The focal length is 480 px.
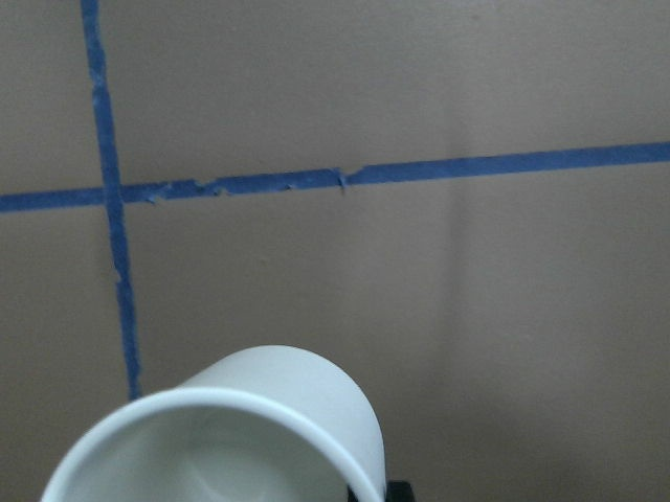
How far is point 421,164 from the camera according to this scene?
0.255 metres

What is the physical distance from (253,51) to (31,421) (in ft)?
0.813

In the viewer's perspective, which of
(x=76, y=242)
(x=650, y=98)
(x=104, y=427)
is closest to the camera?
(x=104, y=427)

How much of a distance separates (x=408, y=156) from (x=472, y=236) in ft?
0.179

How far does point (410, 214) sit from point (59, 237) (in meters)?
0.196

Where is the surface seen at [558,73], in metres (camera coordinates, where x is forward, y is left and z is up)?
(0.247, -0.113, 0.090)

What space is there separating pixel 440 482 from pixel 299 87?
0.753 ft

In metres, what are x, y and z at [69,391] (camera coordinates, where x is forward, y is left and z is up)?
(0.280, 0.154, -0.082)

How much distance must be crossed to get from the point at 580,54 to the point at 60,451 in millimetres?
363

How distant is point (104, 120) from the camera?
0.265m

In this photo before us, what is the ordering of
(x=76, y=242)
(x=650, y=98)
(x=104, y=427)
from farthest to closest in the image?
1. (x=76, y=242)
2. (x=650, y=98)
3. (x=104, y=427)

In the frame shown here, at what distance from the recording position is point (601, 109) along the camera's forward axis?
9.73 inches

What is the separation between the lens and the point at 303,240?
0.263m

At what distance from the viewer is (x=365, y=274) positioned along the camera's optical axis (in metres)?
0.262

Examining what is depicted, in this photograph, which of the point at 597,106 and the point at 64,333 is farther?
the point at 64,333

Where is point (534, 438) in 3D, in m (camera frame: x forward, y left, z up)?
(0.264, -0.108, -0.104)

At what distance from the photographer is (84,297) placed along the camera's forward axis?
10.79 inches

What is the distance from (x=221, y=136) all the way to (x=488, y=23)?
0.151 meters

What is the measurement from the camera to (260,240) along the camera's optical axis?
265 millimetres

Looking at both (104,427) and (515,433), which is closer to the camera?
(104,427)

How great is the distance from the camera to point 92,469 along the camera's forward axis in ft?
0.440

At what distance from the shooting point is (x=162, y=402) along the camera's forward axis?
0.432 feet
